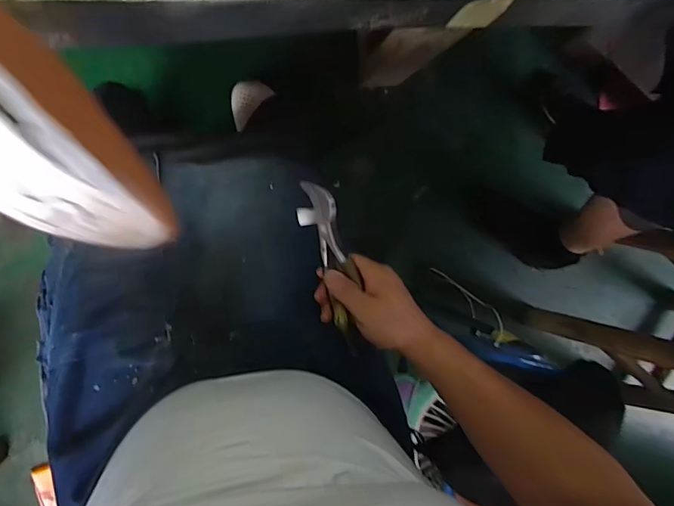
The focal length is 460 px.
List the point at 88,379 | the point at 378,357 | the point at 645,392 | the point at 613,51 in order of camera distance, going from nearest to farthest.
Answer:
1. the point at 88,379
2. the point at 378,357
3. the point at 613,51
4. the point at 645,392

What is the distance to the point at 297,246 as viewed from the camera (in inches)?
20.52

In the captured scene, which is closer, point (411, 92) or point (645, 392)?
point (411, 92)

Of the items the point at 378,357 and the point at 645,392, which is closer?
the point at 378,357

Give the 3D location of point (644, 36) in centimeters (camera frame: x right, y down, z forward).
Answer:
(60.7, -43.7, 100.1)

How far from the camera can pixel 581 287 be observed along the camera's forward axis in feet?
4.159

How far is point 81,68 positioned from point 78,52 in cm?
3.1

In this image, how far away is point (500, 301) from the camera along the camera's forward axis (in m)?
1.279

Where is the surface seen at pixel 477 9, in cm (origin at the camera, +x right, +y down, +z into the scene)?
(12.2, -21.7, 41.9)

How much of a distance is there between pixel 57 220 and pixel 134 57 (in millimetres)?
721

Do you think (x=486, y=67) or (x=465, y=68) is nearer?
(x=465, y=68)

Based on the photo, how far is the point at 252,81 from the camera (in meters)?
0.971

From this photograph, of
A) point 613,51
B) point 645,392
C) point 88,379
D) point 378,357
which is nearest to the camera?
point 88,379

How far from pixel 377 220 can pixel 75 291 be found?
2.469 feet

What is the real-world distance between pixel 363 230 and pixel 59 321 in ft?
2.443

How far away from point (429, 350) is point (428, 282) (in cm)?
68.5

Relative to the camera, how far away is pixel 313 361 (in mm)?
514

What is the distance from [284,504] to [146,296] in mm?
268

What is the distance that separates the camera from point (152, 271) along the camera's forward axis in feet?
1.588

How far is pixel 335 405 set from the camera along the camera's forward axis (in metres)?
0.433

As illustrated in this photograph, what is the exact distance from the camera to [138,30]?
0.846 m

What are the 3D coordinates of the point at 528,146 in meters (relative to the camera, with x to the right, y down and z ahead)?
(0.472, -0.271, 1.225)

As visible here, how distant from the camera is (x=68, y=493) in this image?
1.386ft
